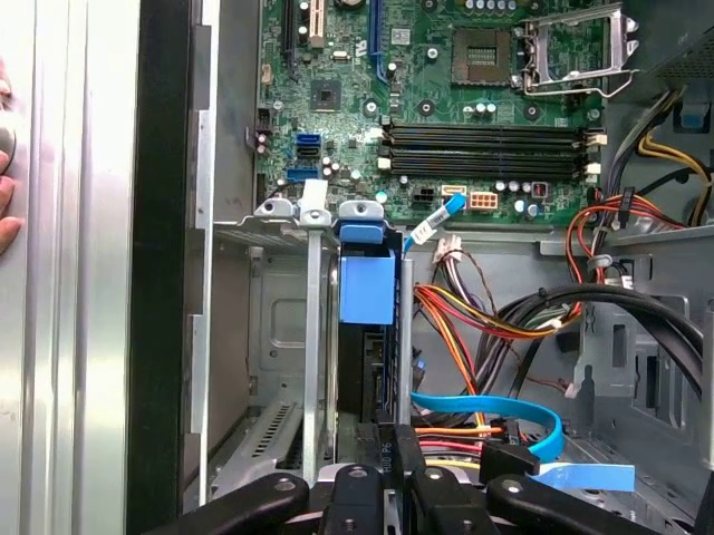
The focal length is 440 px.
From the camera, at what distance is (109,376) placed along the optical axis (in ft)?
1.104

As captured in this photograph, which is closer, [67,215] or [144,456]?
[144,456]

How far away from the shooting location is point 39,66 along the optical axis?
335 millimetres

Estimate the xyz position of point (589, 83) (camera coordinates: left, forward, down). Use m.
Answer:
(-0.161, 0.303, -0.132)

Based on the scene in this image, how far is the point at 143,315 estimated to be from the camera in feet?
0.519

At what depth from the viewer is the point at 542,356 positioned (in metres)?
0.328

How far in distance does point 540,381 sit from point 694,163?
0.568ft

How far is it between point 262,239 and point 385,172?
10.4cm

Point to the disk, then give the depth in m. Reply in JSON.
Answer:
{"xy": [366, 285], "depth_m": 0.174}

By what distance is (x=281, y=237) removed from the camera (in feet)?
0.823

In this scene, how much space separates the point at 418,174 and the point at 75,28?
28.6 centimetres

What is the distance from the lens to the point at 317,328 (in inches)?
6.97

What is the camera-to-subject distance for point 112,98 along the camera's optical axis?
1.099ft

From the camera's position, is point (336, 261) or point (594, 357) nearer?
point (336, 261)

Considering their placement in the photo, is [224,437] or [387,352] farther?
[224,437]

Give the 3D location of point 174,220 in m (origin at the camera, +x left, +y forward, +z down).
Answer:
(0.066, 0.158, -0.019)

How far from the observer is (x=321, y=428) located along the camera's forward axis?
0.181 meters

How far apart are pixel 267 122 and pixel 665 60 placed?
0.254 m
